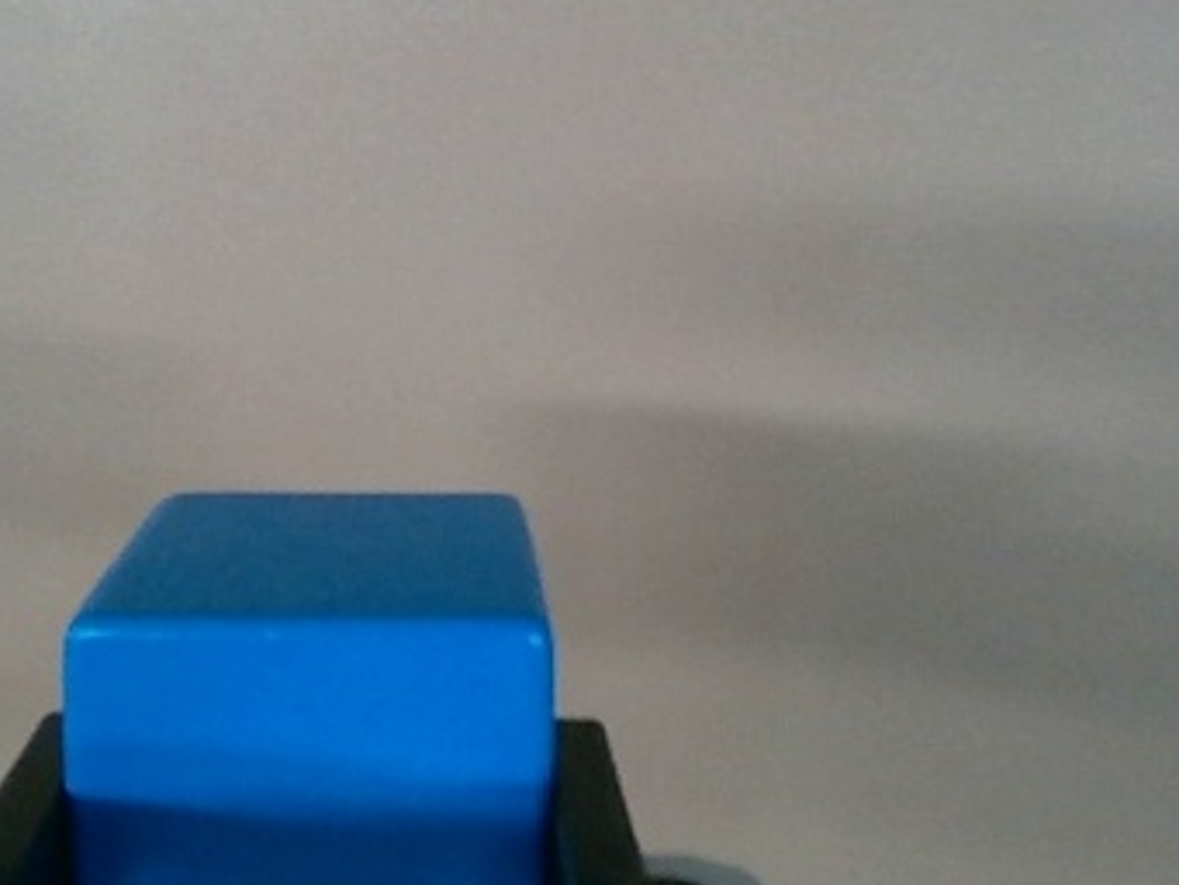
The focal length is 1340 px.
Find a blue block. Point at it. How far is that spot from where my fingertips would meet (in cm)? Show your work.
Where the fingertips would meet: at (332, 793), depth ≈ 16.4 cm
Blue block: at (309, 679), depth ≈ 13.1 cm
Forward = object depth − fingertip depth = 13.1 − 16.4 = -3.3 cm
Right of the fingertips ≈ 0.0 cm
Down from the fingertips ≈ -2.3 cm
Distance = √(forward² + right² + down²) = √((-3.3)² + 0.0² + (-2.3)²) = 4.0 cm
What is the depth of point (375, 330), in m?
0.333
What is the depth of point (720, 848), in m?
0.348
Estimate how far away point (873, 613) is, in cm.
32.9
